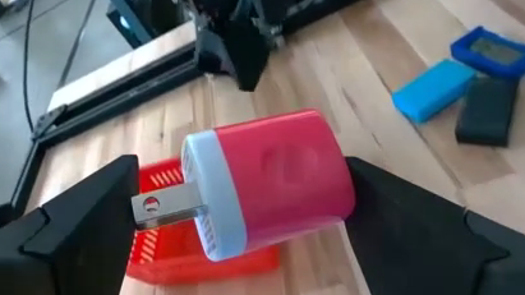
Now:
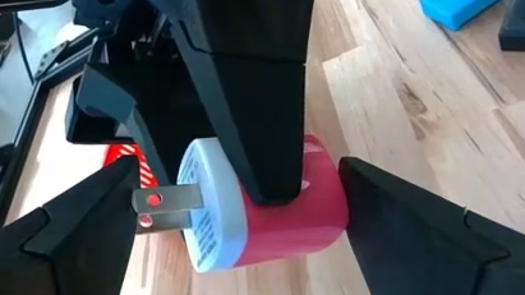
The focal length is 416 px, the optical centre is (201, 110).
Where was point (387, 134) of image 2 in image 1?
hidden
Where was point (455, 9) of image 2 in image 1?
[420, 106]
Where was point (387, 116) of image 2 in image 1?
hidden
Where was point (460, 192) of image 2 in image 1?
hidden
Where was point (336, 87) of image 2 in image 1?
hidden
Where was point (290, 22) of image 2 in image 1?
moved
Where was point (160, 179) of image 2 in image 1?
moved
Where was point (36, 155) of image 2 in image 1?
hidden
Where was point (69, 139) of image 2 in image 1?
hidden
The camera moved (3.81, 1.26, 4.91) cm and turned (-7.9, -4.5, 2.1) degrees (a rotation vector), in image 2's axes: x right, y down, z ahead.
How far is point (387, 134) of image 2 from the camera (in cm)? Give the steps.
In image 1: hidden, so can't triangulate
Depth ~ 28.0 cm
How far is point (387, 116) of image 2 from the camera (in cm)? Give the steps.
In image 1: hidden, so can't triangulate
Depth ~ 28.8 cm
